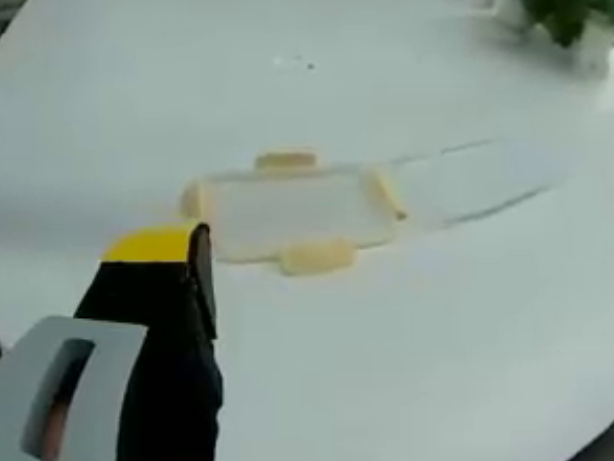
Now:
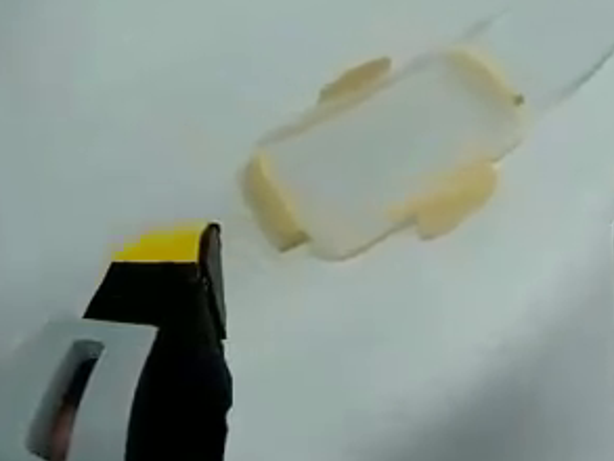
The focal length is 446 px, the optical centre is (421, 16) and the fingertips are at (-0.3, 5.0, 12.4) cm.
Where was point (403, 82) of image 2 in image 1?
[322, 177]
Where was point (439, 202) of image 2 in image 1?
[301, 255]
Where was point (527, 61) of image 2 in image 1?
[431, 192]
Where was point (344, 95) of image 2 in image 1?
[274, 168]
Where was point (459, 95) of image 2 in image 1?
[356, 197]
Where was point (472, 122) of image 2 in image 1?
[356, 218]
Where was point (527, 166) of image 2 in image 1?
[386, 261]
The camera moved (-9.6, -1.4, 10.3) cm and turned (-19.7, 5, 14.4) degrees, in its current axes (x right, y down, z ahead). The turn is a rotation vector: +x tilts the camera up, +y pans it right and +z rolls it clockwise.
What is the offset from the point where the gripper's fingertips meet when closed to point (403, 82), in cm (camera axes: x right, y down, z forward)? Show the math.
Same point in image 1: (322, 177)
Lens distortion: small
Corrected for the turn = (322, 177) rotated by (19.7, -5, -14.4) degrees = (311, 43)
Disparity in x = 311 − 403 = -92 px
Pixels from centre = 311 − 421 = -110 px
Depth = (focal length × move right − pixels from centre × move ahead) ÷ disparity = (446 × (-9.6) − (-110) × 10.3) ÷ (-92) = (-4281.6 − (-1133)) ÷ (-92) = -3148.6 ÷ (-92) = 34.2 cm
Right of the camera = (x − centre x) × depth ÷ focal length = (403 − 421) × 34.2 ÷ 446 = -1.4 cm
Down from the camera = (y − centre y) × depth ÷ focal length = (82 − 16) × 34.2 ÷ 446 = 5.1 cm
Offset = (right, down, depth) − fingertips = (-1.4, 5.1, 34.2) − (-0.3, 5.0, 12.4) = (-1.1, 0.1, 21.8) cm
Is that point where the fingertips would close? no
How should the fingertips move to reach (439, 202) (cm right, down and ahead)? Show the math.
Same point in image 1: (301, 255)
Lens distortion: noticeable, but triangulation still works here
Corrected for the turn = (301, 255) rotated by (19.7, -5, -14.4) degrees = (315, 110)
Disparity in x = 315 − 439 = -124 px
Pixels from centre = 315 − 421 = -106 px
Depth = (focal length × move right − pixels from centre × move ahead) ÷ disparity = (446 × (-9.6) − (-106) × 10.3) ÷ (-124) = (-4281.6 − (-1091.8)) ÷ (-124) = -3189.8 ÷ (-124) = 25.7 cm
Right of the camera ≈ 1.1 cm
Down from the camera ≈ 11.4 cm
Offset = (right, down, depth) − fingertips = (1.1, 11.4, 25.7) − (-0.3, 5.0, 12.4) = (1.4, 6.4, 13.3) cm
Is that point where the fingertips would close? no
